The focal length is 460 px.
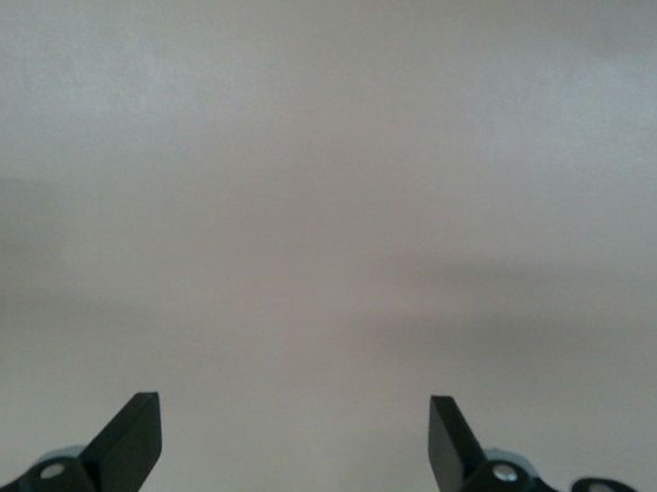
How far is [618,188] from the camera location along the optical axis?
563 mm

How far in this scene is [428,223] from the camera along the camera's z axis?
1.854 ft

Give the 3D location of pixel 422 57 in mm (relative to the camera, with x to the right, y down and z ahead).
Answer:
(110, -222, 530)

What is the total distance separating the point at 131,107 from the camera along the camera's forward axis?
533 mm

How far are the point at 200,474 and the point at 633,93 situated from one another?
737 mm

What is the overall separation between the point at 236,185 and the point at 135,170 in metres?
0.12

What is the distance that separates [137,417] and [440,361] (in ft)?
1.69

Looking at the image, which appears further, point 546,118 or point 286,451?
point 286,451

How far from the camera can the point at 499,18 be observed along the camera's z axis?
1.721 feet

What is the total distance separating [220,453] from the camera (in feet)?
2.01

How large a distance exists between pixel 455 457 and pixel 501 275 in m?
0.50

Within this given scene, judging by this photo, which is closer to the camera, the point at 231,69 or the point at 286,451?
the point at 231,69

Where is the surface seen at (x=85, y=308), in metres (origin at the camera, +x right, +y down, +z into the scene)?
(-0.305, 0.079, 0.574)

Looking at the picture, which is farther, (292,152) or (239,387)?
(239,387)

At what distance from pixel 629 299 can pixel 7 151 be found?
79.4 centimetres

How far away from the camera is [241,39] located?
1.713 ft

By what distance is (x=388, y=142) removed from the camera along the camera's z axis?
1.794 ft

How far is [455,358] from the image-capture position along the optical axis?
0.60m

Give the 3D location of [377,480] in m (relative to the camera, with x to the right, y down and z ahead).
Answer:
(0.067, 0.321, 0.624)

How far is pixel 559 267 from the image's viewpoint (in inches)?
22.77

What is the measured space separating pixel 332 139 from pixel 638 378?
51.5cm
